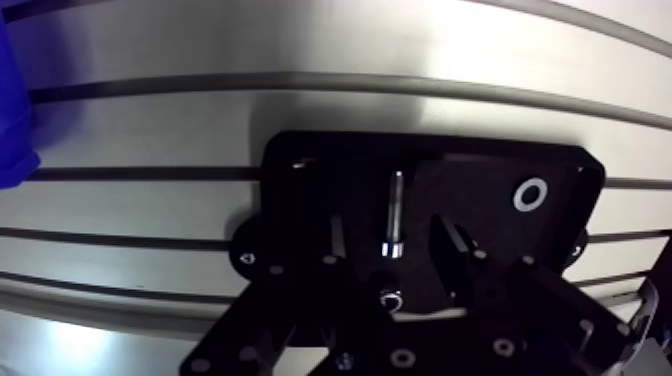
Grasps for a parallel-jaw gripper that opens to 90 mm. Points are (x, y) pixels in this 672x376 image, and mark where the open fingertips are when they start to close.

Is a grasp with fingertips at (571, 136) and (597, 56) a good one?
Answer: No

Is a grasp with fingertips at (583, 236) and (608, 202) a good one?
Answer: No

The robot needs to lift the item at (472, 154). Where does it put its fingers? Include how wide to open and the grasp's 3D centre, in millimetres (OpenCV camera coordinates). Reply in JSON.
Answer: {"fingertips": [[482, 175], [502, 125]], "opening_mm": 30, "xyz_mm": [89, -22, 186]}

